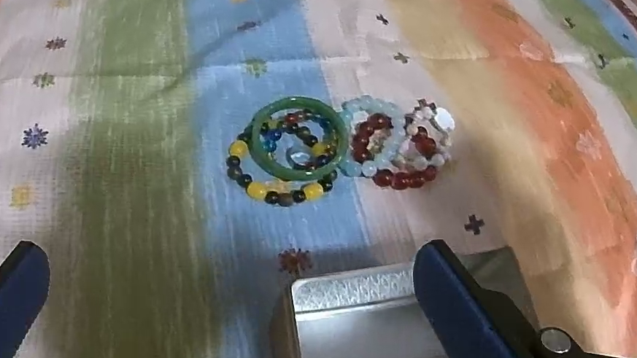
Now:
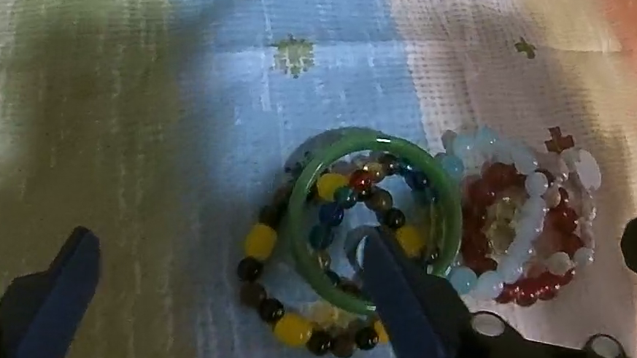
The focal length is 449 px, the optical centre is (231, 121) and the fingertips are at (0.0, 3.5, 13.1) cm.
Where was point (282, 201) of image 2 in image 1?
[249, 131]
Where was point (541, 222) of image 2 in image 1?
[405, 142]
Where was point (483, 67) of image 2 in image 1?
[370, 69]
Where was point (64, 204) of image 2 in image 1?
[134, 136]
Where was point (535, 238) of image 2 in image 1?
[401, 149]
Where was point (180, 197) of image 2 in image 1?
[195, 131]
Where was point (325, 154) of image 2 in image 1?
[271, 109]
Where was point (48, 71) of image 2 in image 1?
[122, 77]
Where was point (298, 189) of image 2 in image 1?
[256, 125]
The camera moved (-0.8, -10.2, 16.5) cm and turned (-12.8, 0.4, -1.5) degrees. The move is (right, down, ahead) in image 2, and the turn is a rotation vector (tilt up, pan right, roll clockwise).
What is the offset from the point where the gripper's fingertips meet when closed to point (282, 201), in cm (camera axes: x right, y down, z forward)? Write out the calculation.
Same point in image 1: (249, 131)
Lens distortion: small
With the camera's turn undone = (249, 131) rotated by (12.8, -0.4, 1.5) degrees = (247, 30)
Parallax in y = 30 - 201 = -171 px
Pixels from centre = 30 - 121 = -91 px
Depth = (focal length * move down - pixels from centre * move ahead) / parallax = (449 * (-10.2) - (-91) * 16.5) / (-171) = (-4579.8 - (-1501.5)) / (-171) = -3078.3 / (-171) = 18.0 cm
Right of the camera = (x - centre x) * depth / focal length = (282 - 231) * 18.0 / 449 = 2.0 cm
Down from the camera = (y - centre y) * depth / focal length = (201 - 121) * 18.0 / 449 = 3.2 cm
Offset = (right, down, depth) - fingertips = (2.0, 3.2, 18.0) - (0.0, 3.5, 13.1) = (2.0, -0.3, 4.9) cm
If I closed now, would that point be between the fingertips? no
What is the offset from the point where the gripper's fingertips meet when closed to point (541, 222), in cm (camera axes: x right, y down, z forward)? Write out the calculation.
Same point in image 1: (405, 142)
Lens distortion: too large to triangulate
Estimated depth: about 16.5 cm
Right of the camera: about 14.1 cm
Down from the camera: about 4.6 cm
Offset = (right, down, depth) - fingertips = (14.1, 4.6, 16.5) - (0.0, 3.5, 13.1) = (14.1, 1.1, 3.4) cm
If I closed now, would that point be between the fingertips? no
